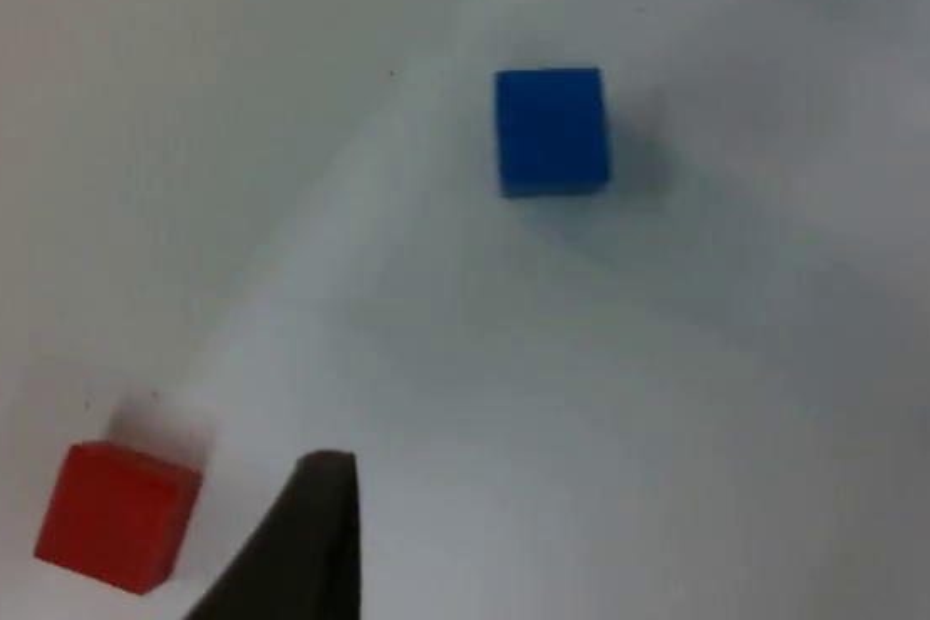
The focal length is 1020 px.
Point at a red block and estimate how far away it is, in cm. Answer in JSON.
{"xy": [116, 515], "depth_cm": 25.5}
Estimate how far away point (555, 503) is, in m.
0.281
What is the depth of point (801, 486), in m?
0.281
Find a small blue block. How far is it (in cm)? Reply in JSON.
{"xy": [550, 131], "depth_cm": 27.0}
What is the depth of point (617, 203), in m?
0.294
